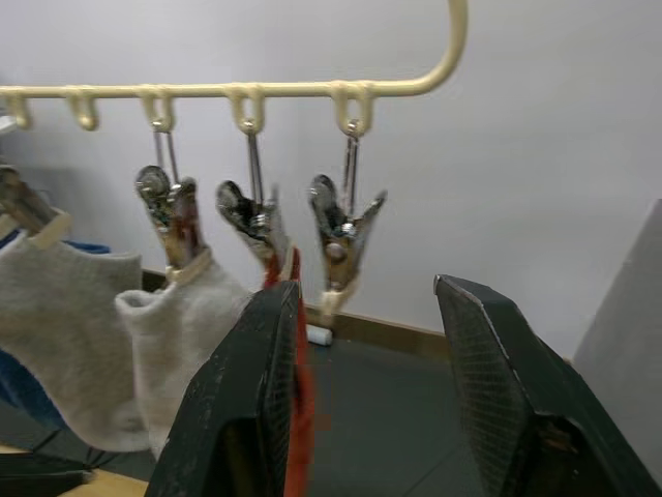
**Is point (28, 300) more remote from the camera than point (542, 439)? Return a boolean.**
True

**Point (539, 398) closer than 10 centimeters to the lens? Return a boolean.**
True

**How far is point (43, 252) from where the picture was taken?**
21 centimeters

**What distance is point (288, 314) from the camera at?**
8 centimeters

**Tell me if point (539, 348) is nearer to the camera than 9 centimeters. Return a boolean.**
True

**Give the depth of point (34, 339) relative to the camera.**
22 centimeters

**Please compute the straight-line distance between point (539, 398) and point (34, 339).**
25 centimeters

